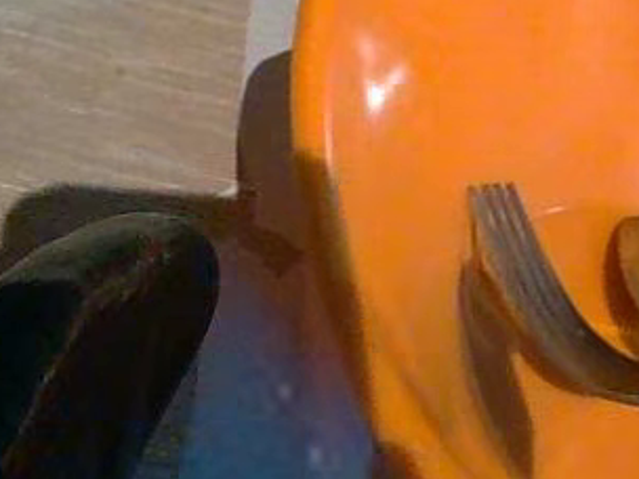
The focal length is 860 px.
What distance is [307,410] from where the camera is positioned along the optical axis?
164 millimetres

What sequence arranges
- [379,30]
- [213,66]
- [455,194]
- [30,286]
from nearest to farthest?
[30,286] → [379,30] → [455,194] → [213,66]

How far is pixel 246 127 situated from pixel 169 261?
0.353 feet

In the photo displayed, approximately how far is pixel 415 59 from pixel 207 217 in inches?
2.19

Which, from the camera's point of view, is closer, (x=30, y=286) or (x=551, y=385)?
(x=30, y=286)

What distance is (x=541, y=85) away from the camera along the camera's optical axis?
18.7 centimetres

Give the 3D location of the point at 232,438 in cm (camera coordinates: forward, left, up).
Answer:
(15.7, 1.6, -3.6)

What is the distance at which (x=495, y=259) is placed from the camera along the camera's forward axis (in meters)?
0.179

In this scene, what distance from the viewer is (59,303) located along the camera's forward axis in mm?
75

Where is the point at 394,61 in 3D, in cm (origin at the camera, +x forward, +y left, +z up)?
(15.0, -1.3, 3.2)

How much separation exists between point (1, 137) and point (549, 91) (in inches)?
4.66

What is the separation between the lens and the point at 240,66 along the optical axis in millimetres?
207

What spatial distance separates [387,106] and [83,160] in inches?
2.72

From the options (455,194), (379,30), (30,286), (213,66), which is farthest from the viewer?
(213,66)

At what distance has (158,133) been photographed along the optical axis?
188mm

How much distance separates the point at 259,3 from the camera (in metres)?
0.222

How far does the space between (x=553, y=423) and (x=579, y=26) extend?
89 mm

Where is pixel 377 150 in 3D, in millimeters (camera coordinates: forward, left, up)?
(140, -10, 15)

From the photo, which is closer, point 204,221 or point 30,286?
point 30,286

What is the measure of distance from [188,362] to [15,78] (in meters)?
0.107

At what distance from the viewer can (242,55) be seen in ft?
0.686

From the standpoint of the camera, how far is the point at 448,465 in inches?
4.24
